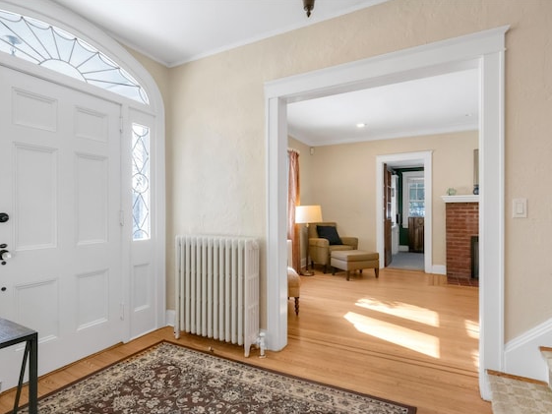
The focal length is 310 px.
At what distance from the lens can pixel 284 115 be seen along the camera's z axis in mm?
2776

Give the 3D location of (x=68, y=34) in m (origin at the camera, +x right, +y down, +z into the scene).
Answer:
(-1.64, -1.36, 2.44)

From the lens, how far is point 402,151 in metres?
5.93

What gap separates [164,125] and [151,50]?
0.70 meters

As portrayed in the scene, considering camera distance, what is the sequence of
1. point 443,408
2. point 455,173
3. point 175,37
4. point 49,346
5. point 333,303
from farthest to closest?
point 455,173 > point 333,303 > point 175,37 > point 49,346 > point 443,408

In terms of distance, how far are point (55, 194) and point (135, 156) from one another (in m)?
0.81

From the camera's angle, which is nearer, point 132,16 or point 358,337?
point 132,16

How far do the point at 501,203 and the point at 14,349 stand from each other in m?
3.34

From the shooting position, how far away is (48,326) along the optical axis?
2281 mm

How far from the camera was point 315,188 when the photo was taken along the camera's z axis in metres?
6.83

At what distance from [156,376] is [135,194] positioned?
1.61m

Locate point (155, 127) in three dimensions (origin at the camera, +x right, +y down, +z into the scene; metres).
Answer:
(-1.22, -0.81, 3.13)

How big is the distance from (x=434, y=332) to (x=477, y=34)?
258 centimetres

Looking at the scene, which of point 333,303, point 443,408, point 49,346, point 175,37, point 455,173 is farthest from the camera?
point 455,173

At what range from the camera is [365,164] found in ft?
20.6

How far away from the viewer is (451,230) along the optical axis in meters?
5.47

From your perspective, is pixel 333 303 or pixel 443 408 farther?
pixel 333 303

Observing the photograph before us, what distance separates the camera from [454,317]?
3465 millimetres

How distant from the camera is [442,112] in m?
4.74

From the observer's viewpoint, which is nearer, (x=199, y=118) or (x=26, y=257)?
(x=26, y=257)

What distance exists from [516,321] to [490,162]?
990 millimetres

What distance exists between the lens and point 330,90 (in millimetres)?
2498

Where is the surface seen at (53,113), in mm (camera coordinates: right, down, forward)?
(-1676, -705, 2322)
